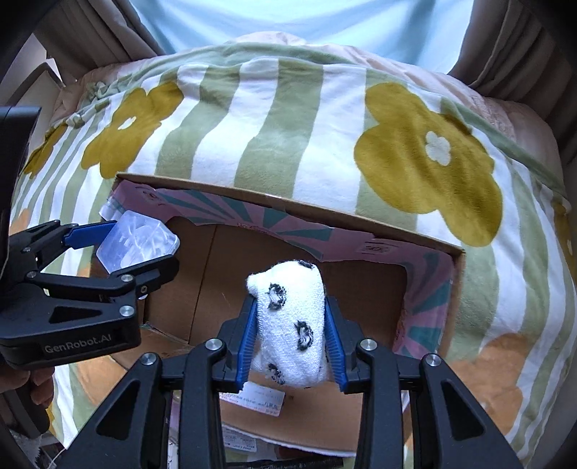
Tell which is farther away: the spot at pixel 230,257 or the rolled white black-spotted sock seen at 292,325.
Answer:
The spot at pixel 230,257.
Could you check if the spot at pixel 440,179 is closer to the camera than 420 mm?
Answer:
Yep.
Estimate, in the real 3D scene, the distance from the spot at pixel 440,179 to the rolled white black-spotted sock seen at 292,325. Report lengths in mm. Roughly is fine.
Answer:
275 mm.
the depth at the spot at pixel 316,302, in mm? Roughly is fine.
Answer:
105 mm.
